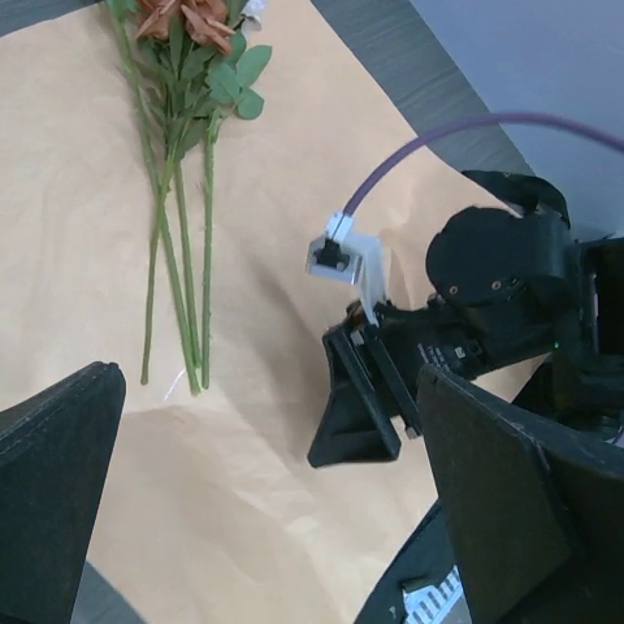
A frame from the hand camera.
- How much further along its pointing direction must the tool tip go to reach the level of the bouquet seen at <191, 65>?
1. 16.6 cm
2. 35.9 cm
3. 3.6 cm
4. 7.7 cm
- 2
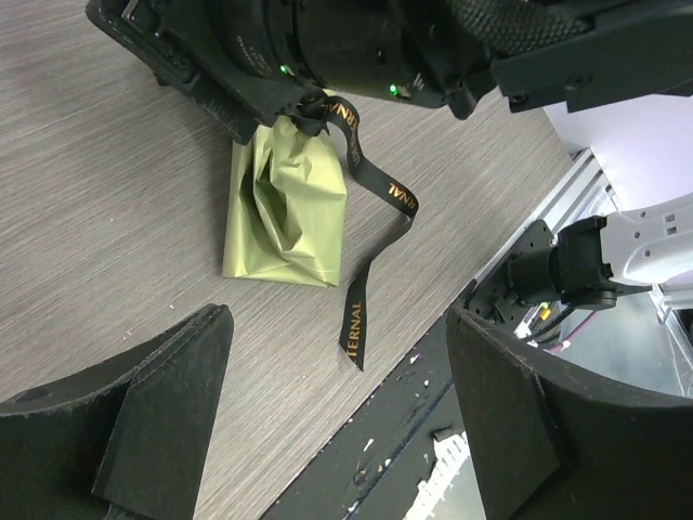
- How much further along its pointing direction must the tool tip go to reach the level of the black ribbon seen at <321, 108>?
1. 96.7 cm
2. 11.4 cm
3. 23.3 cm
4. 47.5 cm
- 3
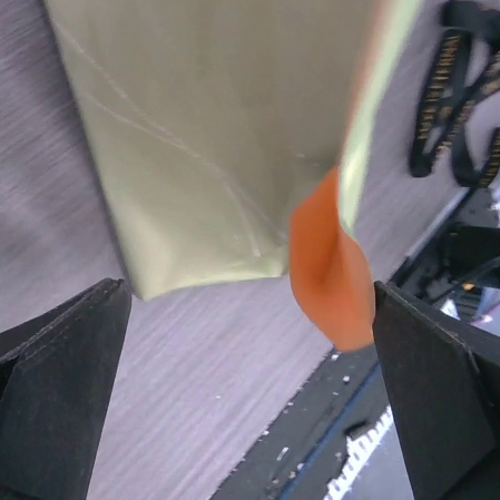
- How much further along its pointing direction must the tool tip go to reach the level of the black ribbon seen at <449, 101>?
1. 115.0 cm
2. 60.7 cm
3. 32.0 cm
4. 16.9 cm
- 3
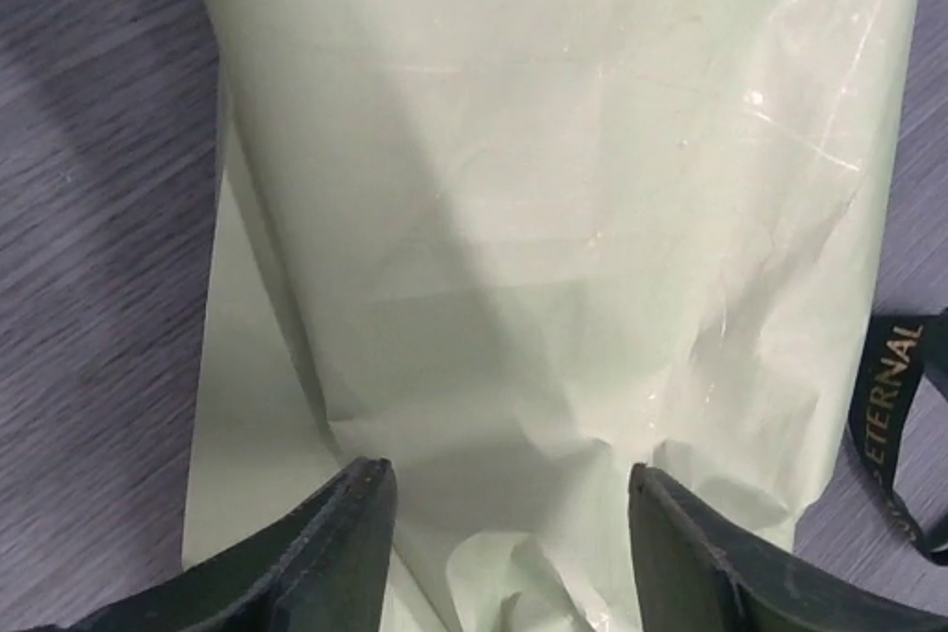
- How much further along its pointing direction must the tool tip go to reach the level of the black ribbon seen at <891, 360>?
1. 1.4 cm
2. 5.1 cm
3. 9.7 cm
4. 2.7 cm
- 3
